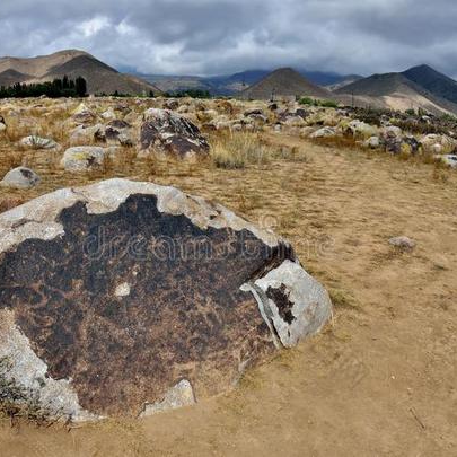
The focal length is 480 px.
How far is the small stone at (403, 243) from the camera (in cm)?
659.6
